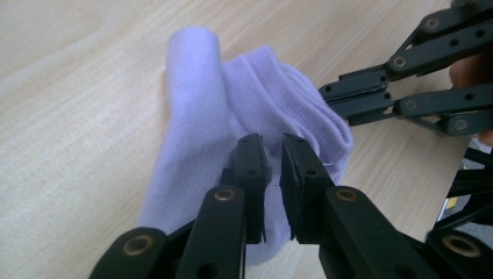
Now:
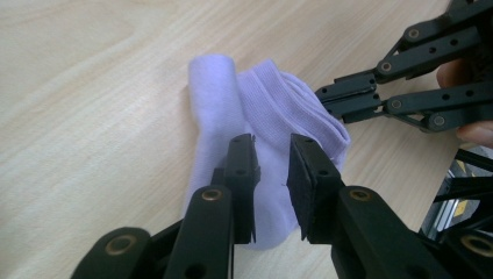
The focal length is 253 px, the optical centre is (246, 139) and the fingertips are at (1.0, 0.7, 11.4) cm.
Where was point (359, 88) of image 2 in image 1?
[368, 87]
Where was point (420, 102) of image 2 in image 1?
[439, 103]
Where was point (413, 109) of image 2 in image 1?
[430, 111]
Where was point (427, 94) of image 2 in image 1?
[447, 94]
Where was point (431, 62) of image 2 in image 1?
[452, 56]
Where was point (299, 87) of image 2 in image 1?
[300, 80]
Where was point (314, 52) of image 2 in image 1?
[313, 48]
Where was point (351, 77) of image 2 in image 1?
[358, 74]
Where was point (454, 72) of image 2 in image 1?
[470, 70]
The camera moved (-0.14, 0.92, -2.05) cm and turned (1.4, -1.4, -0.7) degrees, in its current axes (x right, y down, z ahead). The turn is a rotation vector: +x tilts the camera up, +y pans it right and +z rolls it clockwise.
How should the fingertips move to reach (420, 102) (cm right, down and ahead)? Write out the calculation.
Same point in image 1: (439, 103)
Lens distortion: small
With the camera's turn undone = (439, 103) rotated by (-1.4, 1.4, 0.7) degrees = (449, 111)
Disparity in x = 449 − 420 = 29 px
Pixels from centre = 449 − 246 = 203 px
Depth = (focal length × move right − pixels from centre × move ahead) / disparity = (253 × (-0.14) − 203 × (-2.05)) / 29 = (-35.42 − (-416.15)) / 29 = 380.73 / 29 = 13.1 cm
Right of the camera = (x − centre x) × depth / focal length = (420 − 246) × 13.1 / 253 = 9.0 cm
Down from the camera = (y − centre y) × depth / focal length = (102 − 139) × 13.1 / 253 = -1.9 cm
From the fingertips = (right, down, depth) − fingertips = (9.0, -1.9, 13.1) − (1.0, 0.7, 11.4) = (8.0, -2.6, 1.7) cm
Between the fingers? no
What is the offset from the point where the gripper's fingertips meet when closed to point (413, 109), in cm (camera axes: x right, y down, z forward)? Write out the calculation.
Same point in image 1: (430, 111)
Lens distortion: small
With the camera's turn undone = (430, 111) rotated by (-1.4, 1.4, 0.7) degrees = (439, 119)
Disparity in x = 439 − 413 = 26 px
Pixels from centre = 439 − 246 = 193 px
Depth = (focal length × move right − pixels from centre × move ahead) / disparity = (253 × (-0.14) − 193 × (-2.05)) / 26 = (-35.42 − (-395.65)) / 26 = 360.23 / 26 = 13.9 cm
Right of the camera = (x − centre x) × depth / focal length = (413 − 246) × 13.9 / 253 = 9.2 cm
Down from the camera = (y − centre y) × depth / focal length = (109 − 139) × 13.9 / 253 = -1.6 cm
From the fingertips = (right, down, depth) − fingertips = (9.2, -1.6, 13.9) − (1.0, 0.7, 11.4) = (8.2, -2.3, 2.5) cm
Between the fingers? no
